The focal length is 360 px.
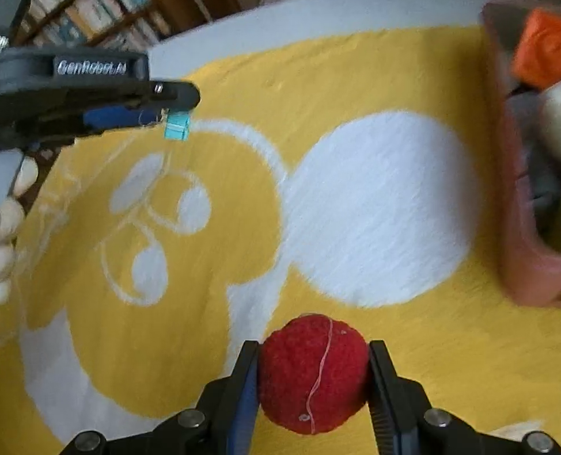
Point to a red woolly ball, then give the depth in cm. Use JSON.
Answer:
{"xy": [314, 377], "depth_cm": 9.1}

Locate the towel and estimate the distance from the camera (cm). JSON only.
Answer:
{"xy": [377, 190], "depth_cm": 22.4}

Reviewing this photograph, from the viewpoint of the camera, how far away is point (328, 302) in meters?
0.198

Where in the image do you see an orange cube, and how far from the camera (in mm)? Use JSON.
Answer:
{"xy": [553, 46], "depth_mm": 146}

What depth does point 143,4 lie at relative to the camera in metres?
1.153

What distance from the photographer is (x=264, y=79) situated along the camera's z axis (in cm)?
34.3

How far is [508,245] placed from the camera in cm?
15.1

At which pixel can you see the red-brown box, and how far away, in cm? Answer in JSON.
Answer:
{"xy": [515, 213], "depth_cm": 13.5}

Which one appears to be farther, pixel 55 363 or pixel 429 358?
pixel 55 363

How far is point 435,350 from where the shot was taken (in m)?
0.160

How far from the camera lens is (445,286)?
176 millimetres

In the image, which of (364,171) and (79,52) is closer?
(79,52)

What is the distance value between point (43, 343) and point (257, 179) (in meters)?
0.264

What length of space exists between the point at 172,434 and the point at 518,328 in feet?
0.553

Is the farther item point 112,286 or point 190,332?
point 112,286

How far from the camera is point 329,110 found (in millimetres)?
282

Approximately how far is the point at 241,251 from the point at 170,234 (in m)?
0.072

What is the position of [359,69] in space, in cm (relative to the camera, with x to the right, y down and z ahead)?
(6.9, -14.8, 29.9)

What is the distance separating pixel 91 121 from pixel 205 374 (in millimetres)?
177

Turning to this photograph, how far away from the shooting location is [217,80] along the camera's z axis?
0.378 meters

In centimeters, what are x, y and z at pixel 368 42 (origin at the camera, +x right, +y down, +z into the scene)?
(8.5, -19.2, 31.8)
